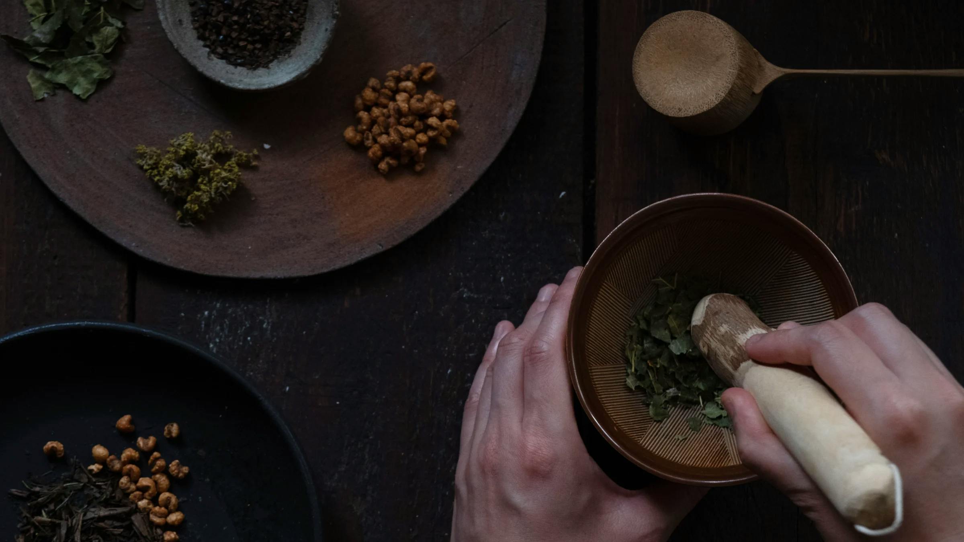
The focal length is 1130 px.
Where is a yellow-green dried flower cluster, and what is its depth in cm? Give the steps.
Position in the image: (196, 172)
Edge pixels: (146, 174), (256, 165)
Size in the image = √((256 − 146)² + (174 − 165)²) = 110 px
Physical size ≈ 7.5 cm
Depth = focal length × physical size / size in the image = 1130 × 7.5 / 110 = 77.0 cm
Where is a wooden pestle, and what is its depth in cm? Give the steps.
Position in the image: (803, 417)
Edge pixels: (701, 301), (897, 525)
Size in the image = √((897 − 701)² + (525 − 301)²) = 298 px
Physical size ≈ 13.7 cm
Depth = focal length × physical size / size in the image = 1130 × 13.7 / 298 = 51.9 cm
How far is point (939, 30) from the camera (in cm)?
78.8
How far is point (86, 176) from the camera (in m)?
0.78
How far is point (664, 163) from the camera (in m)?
0.79
